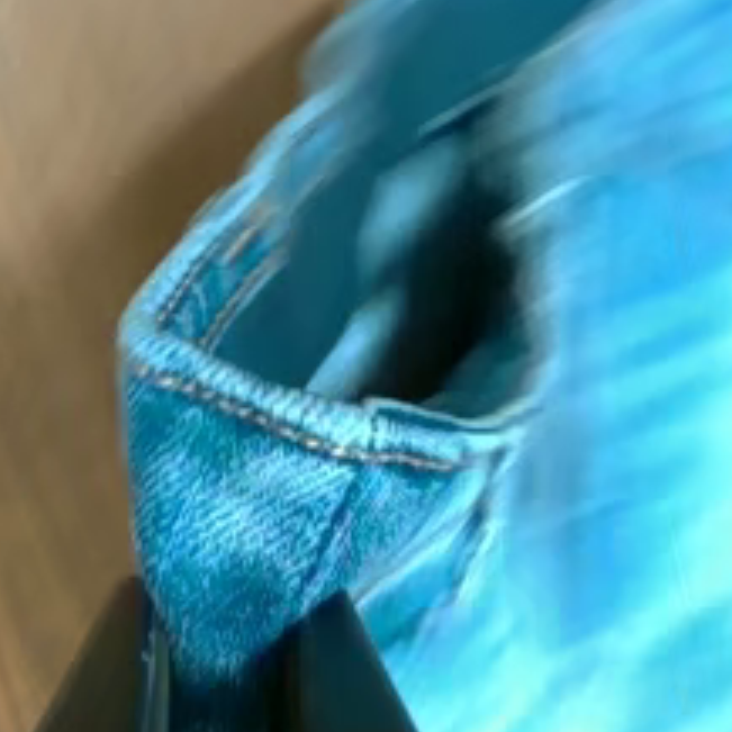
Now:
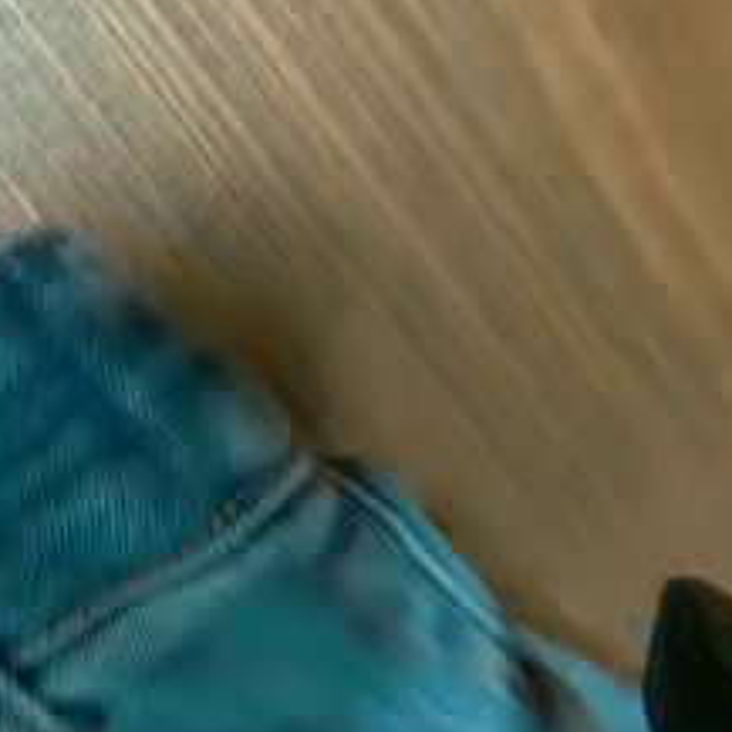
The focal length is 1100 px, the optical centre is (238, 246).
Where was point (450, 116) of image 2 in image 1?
out of view
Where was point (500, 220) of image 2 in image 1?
out of view
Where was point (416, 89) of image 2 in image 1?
out of view
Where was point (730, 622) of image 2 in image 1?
on the gripper
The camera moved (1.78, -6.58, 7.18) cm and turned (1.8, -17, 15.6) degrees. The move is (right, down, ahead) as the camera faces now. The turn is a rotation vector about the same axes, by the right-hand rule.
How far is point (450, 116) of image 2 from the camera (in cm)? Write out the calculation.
Match in image 1: out of view, so can't triangulate
Depth ≈ 16.8 cm
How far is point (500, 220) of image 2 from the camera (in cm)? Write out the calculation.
Match in image 1: out of view, so can't triangulate
Depth ≈ 17.1 cm
